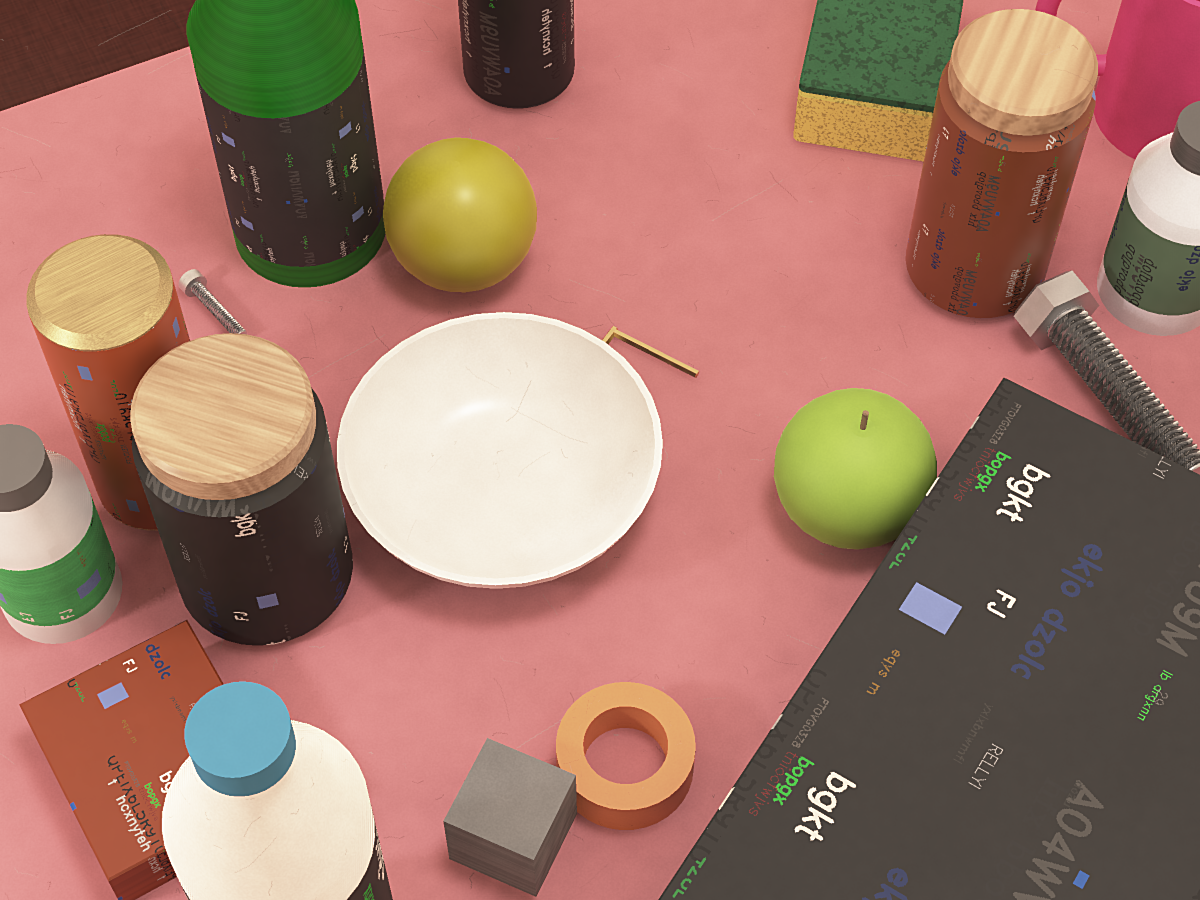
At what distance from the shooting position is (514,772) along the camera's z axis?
75.4cm

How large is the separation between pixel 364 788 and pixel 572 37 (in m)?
0.441

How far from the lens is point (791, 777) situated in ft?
2.412

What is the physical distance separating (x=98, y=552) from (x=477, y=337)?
0.182 meters

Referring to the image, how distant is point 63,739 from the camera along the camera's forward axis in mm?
771

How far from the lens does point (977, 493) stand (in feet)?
2.623

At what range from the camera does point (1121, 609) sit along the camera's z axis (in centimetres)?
77.2

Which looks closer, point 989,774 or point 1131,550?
point 989,774

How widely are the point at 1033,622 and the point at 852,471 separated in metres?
0.090

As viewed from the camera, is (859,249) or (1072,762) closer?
(1072,762)

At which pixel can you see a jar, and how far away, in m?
(1000, 161), 0.819 m

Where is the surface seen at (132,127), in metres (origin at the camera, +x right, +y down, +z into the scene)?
(-0.219, -0.151, 0.972)

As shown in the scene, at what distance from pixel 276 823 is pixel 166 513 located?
0.176 m

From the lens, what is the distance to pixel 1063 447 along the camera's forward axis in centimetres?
81.1

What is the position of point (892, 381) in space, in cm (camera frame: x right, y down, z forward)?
(12.6, -2.9, 89.3)

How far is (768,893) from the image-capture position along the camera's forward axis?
0.712 metres

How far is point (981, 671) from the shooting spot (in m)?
0.758

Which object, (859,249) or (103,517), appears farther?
(859,249)
